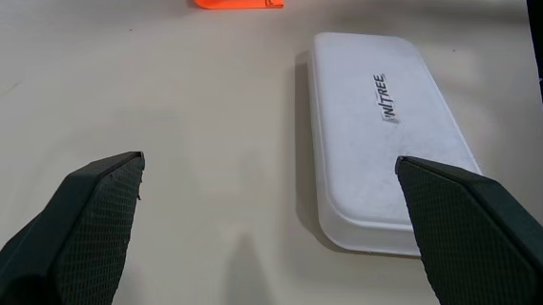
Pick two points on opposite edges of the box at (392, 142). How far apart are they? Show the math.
True size: about 8.5 cm
Edge pixels: (313, 149), (464, 137)
Size in the image = sqrt((464 - 313)^2 + (149 - 137)^2) = 151 px
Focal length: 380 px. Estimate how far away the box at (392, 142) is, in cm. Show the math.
Distance = focal length * true size / size in the image = 380 * 8.5 / 151 = 21.4 cm
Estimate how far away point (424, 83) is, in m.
0.245
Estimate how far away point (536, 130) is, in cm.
26.0
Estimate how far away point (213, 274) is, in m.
0.178
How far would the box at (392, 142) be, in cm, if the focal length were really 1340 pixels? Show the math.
Distance = focal length * true size / size in the image = 1340 * 8.5 / 151 = 75.4 cm
